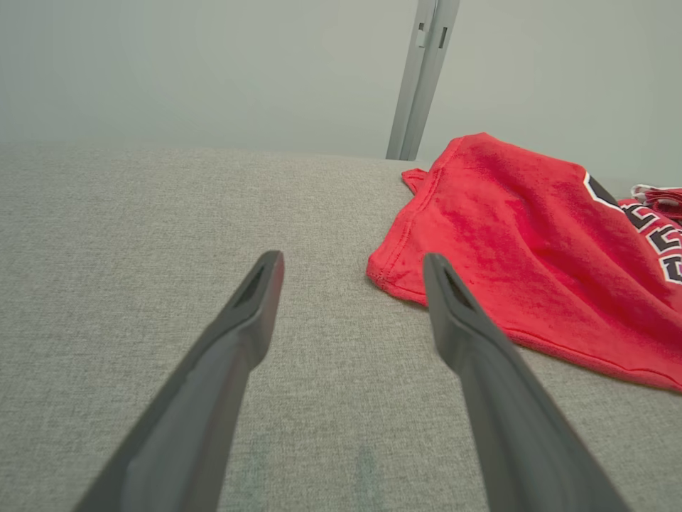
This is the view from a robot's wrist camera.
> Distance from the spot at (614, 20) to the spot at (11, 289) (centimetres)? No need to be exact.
97 centimetres
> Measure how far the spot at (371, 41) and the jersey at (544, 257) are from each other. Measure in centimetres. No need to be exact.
53 centimetres
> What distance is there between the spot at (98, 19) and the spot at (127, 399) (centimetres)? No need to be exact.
65 centimetres
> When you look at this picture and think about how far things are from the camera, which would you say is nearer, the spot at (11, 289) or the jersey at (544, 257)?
the spot at (11, 289)
